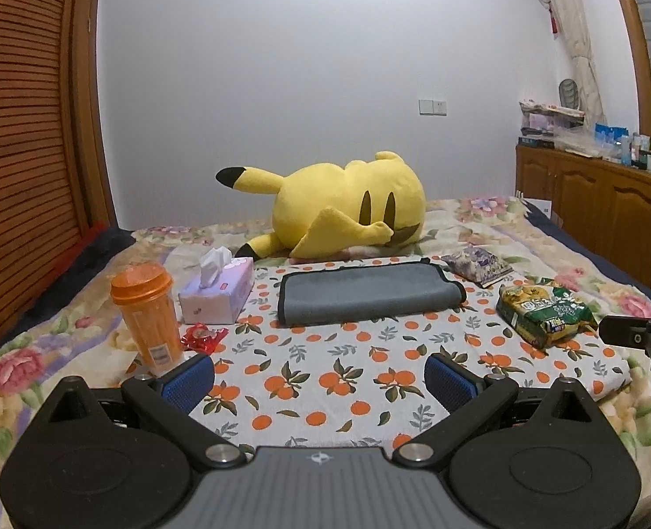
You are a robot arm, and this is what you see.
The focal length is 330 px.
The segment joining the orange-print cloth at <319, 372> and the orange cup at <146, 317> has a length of 22 centimeters.
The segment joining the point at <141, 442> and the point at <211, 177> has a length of 186 centimeters.
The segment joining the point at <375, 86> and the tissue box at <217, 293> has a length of 159 centimeters.
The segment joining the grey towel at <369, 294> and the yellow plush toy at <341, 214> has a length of 22 centimeters.
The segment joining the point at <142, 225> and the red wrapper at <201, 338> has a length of 171 centimeters.
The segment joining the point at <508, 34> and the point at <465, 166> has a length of 100 centimeters.
